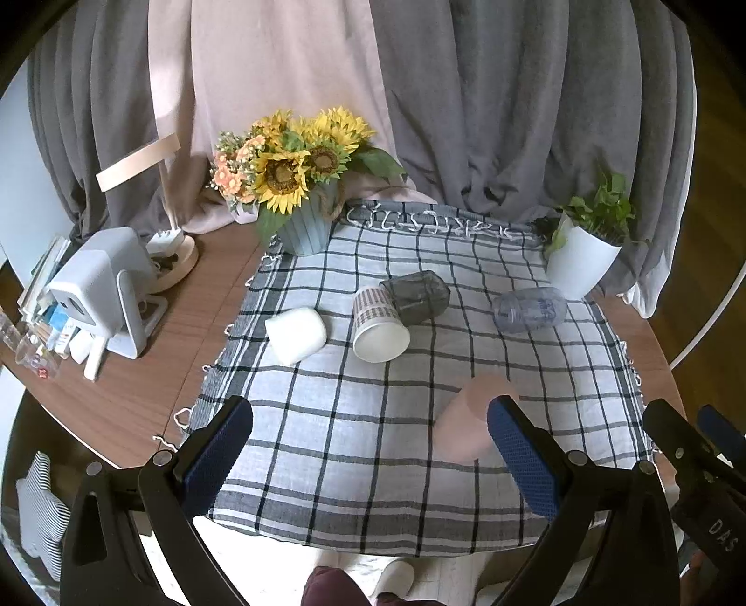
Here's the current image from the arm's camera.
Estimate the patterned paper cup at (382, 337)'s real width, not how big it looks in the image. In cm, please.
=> Around 6.0 cm across.
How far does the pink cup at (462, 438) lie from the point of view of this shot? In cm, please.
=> About 25.7 cm from the camera.
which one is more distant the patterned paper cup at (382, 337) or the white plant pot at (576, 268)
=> That would be the white plant pot.
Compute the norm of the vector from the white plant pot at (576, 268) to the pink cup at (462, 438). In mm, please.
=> I'd say 406 mm.
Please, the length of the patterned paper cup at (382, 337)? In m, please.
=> My estimate is 0.103 m.
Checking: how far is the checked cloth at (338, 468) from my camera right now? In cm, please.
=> Somewhere near 28.8 cm.
